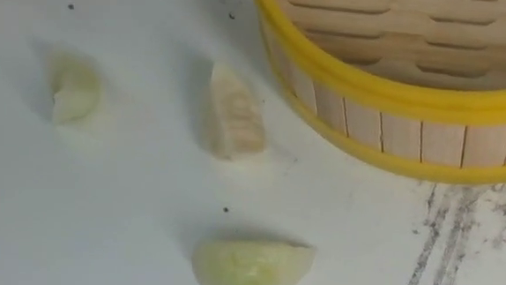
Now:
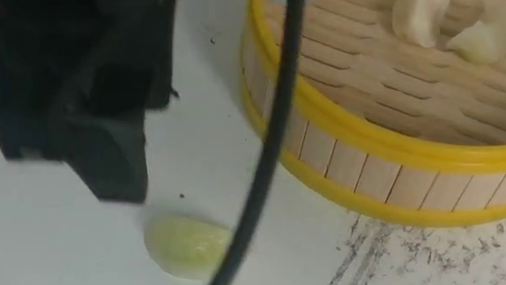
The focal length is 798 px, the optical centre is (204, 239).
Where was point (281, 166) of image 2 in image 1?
[330, 145]
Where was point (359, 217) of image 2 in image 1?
[435, 187]
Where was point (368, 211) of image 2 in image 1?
[444, 178]
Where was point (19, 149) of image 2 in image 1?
moved
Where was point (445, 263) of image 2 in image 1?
out of view
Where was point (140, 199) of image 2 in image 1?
moved
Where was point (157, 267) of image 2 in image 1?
out of view
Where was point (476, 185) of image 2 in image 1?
out of view
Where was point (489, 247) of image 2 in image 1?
out of view
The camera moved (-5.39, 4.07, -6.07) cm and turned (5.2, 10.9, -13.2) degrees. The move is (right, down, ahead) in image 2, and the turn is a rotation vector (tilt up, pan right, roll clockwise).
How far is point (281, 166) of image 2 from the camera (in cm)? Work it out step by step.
In image 1: (330, 145)
Lens distortion: small
With the camera's turn undone = (330, 145) rotated by (-5.2, -10.9, 13.2) degrees = (188, 232)
Disparity in x = 188 - 281 = -93 px
Pixels from centre = 188 - 204 = -16 px
Depth = (focal length * move right - pixels from centre * move ahead) / disparity = (798 * (-5.39) - (-16) * (-6.07)) / (-93) = (-4301.22 - 97.12) / (-93) = -4398.34 / (-93) = 47.3 cm
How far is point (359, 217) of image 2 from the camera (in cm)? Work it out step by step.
In image 1: (435, 187)
Lens distortion: small
With the camera's turn undone = (435, 187) rotated by (-5.2, -10.9, 13.2) degrees = (276, 295)
Disparity in x = 276 - 359 = -83 px
Pixels from centre = 276 - 204 = 72 px
Depth = (focal length * move right - pixels from centre * move ahead) / disparity = (798 * (-5.39) - 72 * (-6.07)) / (-83) = (-4301.22 - (-437.04)) / (-83) = -3864.18 / (-83) = 46.6 cm
